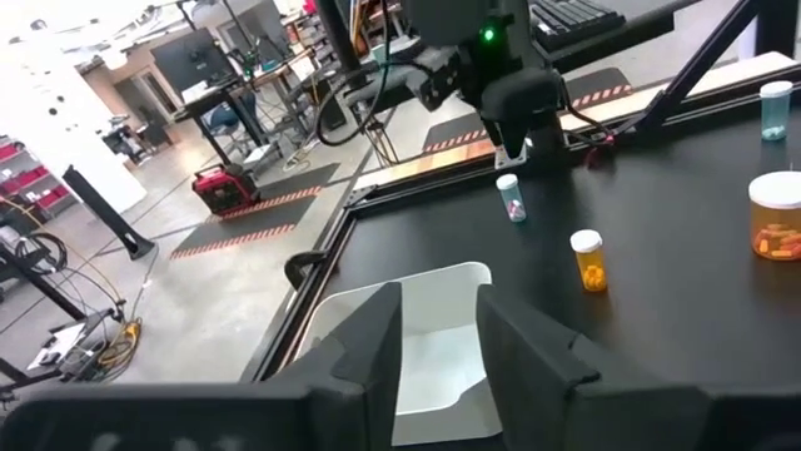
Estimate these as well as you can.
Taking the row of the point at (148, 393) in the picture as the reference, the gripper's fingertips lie above it.
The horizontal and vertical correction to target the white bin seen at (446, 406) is 2 cm right and 18 cm down.
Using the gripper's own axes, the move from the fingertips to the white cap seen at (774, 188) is 30 cm right, 3 cm down and 23 cm forward.
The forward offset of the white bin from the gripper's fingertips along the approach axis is 15 cm.
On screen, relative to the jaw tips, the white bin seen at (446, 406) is lower.
